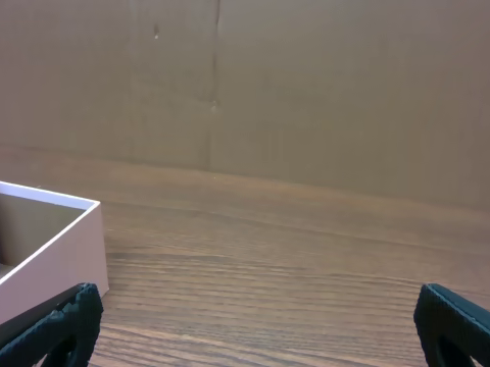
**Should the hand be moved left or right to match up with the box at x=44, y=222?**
left

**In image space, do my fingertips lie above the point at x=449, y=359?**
yes

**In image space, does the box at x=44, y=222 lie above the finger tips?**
yes

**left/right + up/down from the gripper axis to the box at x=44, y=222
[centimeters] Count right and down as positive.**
[-20.4, 9.7]

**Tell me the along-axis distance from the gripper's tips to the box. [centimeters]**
20.0

